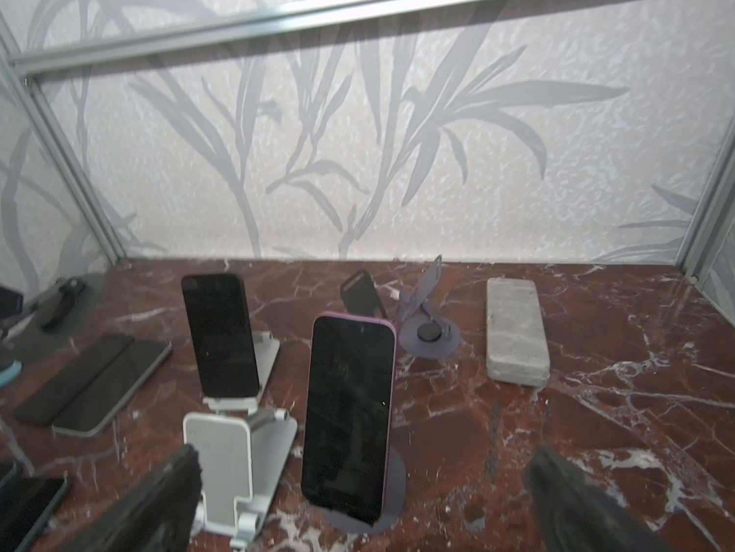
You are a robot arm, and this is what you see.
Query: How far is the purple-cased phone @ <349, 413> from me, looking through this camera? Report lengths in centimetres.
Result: 26.0
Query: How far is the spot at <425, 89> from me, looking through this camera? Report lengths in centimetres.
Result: 52.7
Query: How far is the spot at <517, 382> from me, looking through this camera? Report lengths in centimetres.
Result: 38.8
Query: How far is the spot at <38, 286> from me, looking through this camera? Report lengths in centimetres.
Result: 67.8
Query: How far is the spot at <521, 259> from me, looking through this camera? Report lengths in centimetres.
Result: 63.4
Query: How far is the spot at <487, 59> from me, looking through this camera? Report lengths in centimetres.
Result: 49.1
